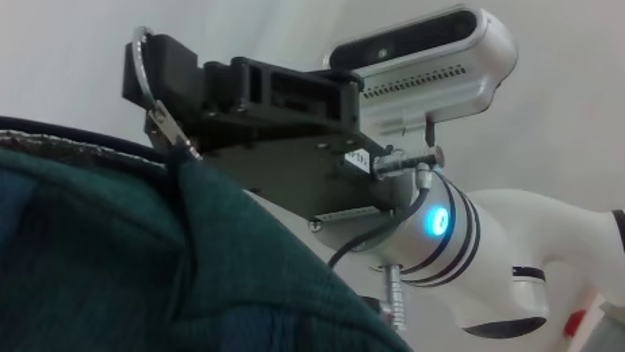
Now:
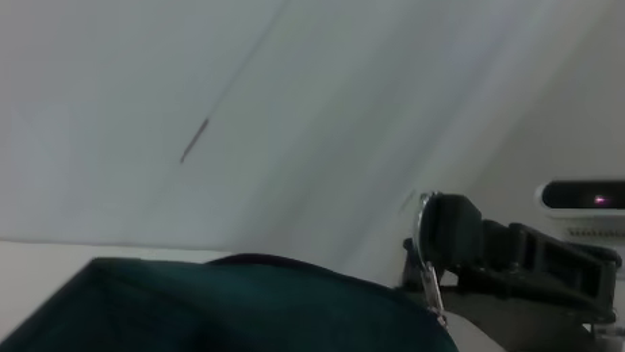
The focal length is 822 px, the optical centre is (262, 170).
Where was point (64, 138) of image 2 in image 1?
out of view
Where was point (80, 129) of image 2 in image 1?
out of view
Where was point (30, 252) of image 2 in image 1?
out of view
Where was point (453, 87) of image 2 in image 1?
[250, 15]
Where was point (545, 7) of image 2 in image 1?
out of view
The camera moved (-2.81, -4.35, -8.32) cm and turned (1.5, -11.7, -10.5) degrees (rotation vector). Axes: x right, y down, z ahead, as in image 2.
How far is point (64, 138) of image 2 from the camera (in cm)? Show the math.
Same point in image 1: out of view, so can't triangulate
Depth ~ 60.4 cm
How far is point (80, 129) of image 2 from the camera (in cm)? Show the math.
Same point in image 1: out of view, so can't triangulate
Depth ~ 61.0 cm
